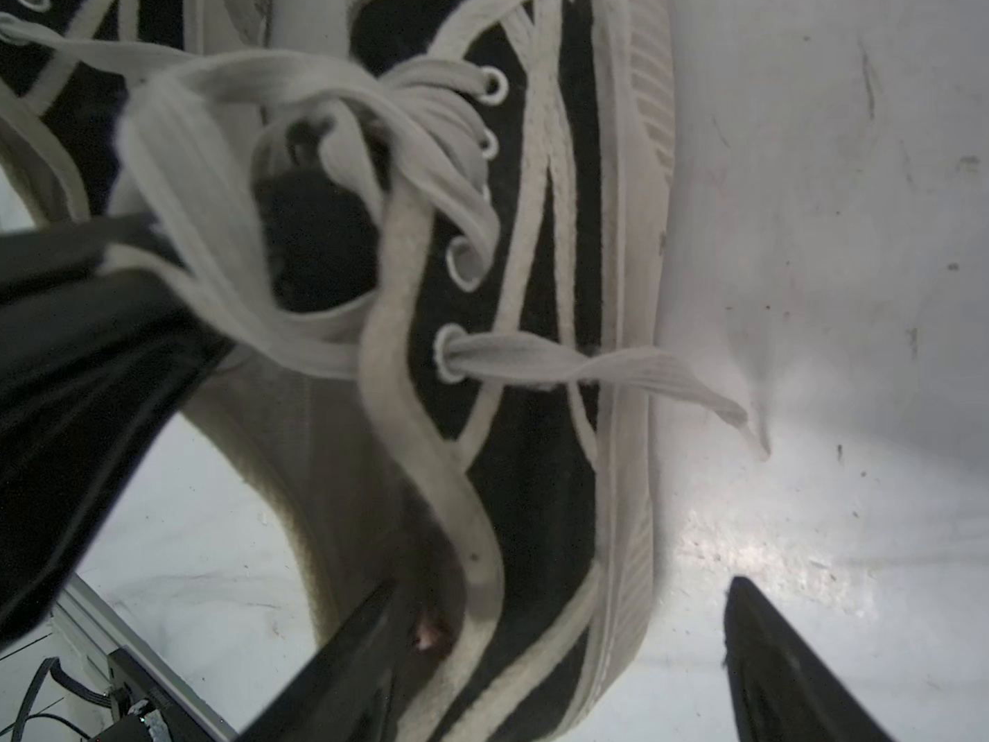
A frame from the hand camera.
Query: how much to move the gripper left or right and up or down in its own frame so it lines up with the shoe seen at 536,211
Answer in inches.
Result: 0.3 in left, 2.5 in up
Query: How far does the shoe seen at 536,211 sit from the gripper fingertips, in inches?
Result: 3.1 in
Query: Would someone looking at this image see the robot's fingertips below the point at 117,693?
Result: no
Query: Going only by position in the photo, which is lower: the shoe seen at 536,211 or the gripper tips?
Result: the gripper tips
